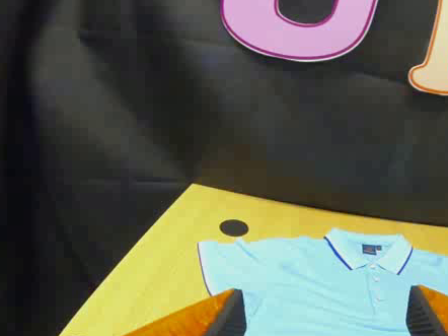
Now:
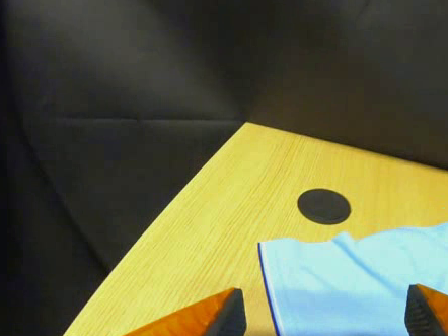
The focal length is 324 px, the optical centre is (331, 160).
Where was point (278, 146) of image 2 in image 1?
[210, 197]
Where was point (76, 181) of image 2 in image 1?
[84, 220]
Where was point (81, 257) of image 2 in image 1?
[77, 276]
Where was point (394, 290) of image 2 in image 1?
[261, 266]
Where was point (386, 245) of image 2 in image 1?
[261, 245]
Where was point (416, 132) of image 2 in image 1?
[290, 185]
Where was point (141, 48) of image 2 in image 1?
[130, 140]
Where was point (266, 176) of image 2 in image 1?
[201, 214]
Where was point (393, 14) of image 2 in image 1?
[266, 120]
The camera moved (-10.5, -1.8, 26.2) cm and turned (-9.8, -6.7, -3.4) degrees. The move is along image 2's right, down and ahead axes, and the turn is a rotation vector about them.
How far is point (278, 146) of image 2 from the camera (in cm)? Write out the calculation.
Same point in image 1: (210, 197)
Lens distortion: too large to triangulate
Estimated depth ≈ 35.2 cm
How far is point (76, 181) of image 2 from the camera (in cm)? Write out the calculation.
Same point in image 1: (84, 220)
Lens distortion: too large to triangulate
Estimated depth ≈ 38.1 cm
